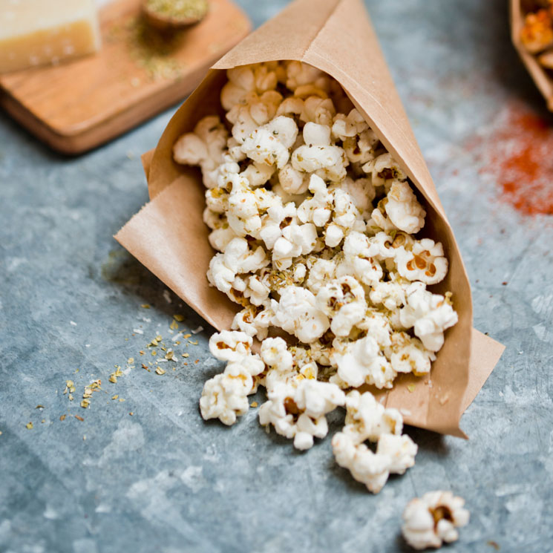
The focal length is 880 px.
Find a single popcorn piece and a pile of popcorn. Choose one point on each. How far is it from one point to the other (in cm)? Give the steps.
Single popcorn piece: at (372, 431), depth ≈ 33.0 cm
Pile of popcorn: at (315, 263), depth ≈ 35.7 cm
Gap in the image plane ≈ 6.6 cm
Depth gap = 35.7 - 33.0 = 2.7 cm
Distance = √(gap in the image plane² + depth gap²) = √(6.6² + 2.7²) = 7.1 cm
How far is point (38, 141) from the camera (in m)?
0.46
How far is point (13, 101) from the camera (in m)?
0.46
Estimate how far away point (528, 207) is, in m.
0.43
